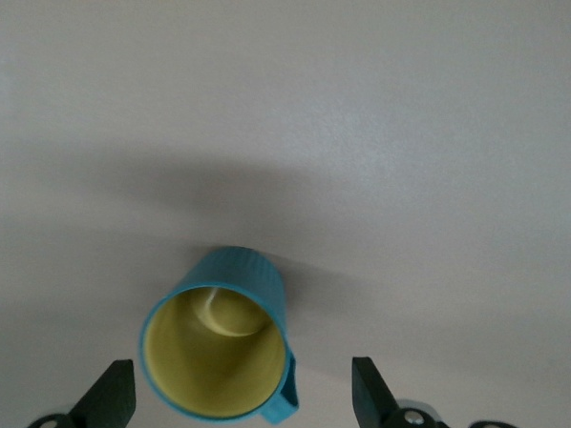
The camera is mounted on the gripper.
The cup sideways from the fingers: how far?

left: 3.9 cm

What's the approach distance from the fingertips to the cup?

10.8 cm

